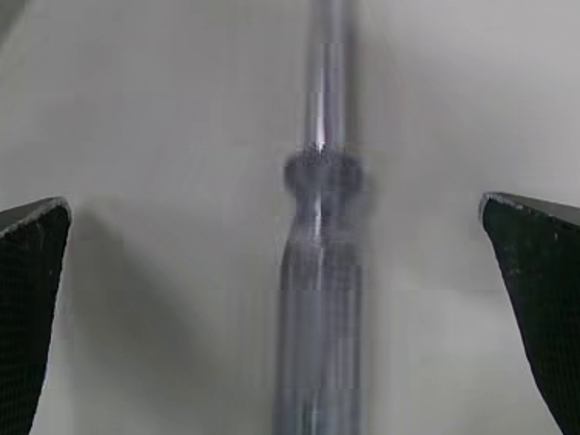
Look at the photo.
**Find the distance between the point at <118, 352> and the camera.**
Approx. 0.101 meters.

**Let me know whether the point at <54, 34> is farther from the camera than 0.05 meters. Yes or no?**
Yes.

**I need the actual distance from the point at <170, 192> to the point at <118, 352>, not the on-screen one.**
Approx. 0.028 meters.

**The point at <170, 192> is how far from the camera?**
Approx. 0.104 meters.

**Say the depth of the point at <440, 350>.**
Approx. 0.102 meters.

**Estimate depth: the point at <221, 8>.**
Approx. 0.109 meters.

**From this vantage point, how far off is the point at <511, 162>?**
Approx. 0.107 meters.

